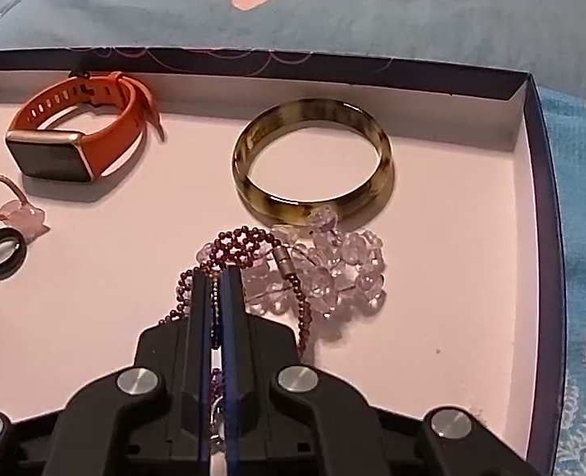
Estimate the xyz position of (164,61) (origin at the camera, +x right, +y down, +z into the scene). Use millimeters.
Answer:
(-58, -80, 209)

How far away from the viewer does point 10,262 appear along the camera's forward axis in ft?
0.572

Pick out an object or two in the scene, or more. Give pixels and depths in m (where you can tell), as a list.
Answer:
- purple bead bracelet [233,251]
- shallow box tray [526,123]: 0.173 m
- small pink charm [4,199]
- horn-coloured bangle [313,160]
- black ring [2,251]
- orange smartwatch [80,127]

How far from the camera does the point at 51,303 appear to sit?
16.6cm

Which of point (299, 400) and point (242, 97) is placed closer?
point (299, 400)

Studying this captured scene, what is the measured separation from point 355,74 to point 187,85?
0.077 m

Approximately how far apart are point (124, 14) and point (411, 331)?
0.398 metres

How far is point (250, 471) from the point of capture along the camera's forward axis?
0.233ft

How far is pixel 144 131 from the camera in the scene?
21.6 cm

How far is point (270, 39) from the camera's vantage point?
0.374 m

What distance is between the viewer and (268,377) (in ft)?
0.288

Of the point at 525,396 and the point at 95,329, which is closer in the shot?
the point at 525,396

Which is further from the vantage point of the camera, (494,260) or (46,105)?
(46,105)

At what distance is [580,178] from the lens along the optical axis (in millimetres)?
173

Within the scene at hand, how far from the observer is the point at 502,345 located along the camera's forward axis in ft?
0.474

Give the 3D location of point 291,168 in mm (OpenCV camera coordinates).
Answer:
(0, -27, 194)

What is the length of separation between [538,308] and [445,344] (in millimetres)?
31

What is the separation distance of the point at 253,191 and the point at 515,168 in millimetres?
103
